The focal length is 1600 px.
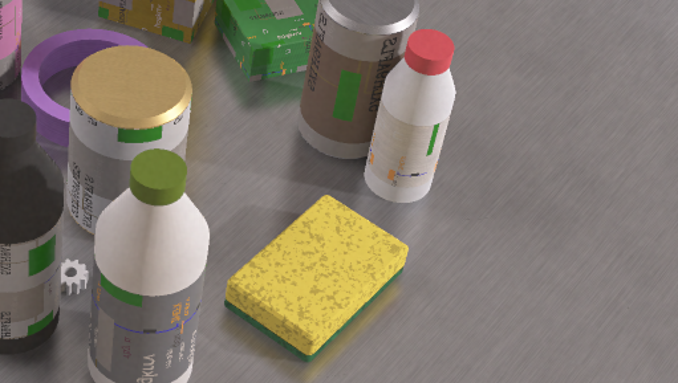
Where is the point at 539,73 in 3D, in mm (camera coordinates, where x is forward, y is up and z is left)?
(1204, 89, -150)

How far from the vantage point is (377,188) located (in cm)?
108.8

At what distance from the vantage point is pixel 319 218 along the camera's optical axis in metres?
1.034

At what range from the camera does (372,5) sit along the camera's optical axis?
40.84 inches

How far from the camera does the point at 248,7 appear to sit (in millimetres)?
1160

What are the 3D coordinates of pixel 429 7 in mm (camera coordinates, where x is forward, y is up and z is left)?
(1240, 143, -70)

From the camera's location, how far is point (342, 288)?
0.996 metres

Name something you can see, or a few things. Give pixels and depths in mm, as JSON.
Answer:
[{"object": "can", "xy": [121, 122], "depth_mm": 950}, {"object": "bottle", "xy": [8, 233], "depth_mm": 876}]

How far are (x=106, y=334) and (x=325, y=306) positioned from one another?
146mm

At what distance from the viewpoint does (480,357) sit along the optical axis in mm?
1007

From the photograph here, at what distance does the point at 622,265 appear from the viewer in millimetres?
1080

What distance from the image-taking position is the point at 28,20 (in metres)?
1.162
